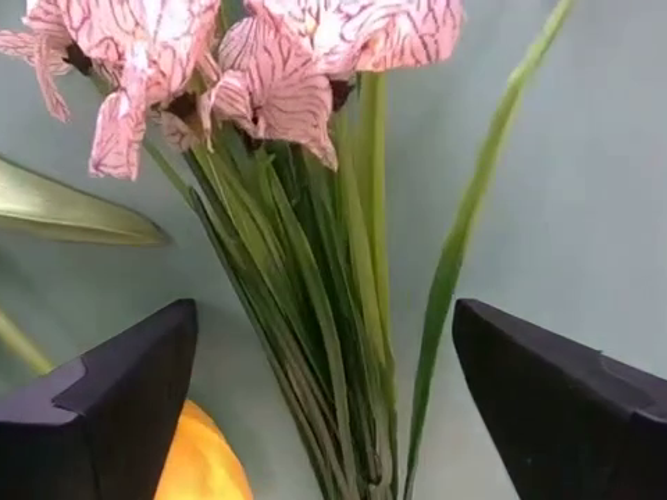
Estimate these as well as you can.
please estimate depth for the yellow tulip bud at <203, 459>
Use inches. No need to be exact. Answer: 4 inches.
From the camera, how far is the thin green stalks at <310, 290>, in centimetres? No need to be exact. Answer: That's 10 centimetres.
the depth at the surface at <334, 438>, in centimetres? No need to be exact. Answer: The depth is 11 centimetres.
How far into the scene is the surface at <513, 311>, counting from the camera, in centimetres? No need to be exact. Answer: Close to 12 centimetres.
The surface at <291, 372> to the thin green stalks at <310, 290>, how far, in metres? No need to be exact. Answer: That's roughly 0.02 metres.
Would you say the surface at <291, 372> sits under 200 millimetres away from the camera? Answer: Yes.
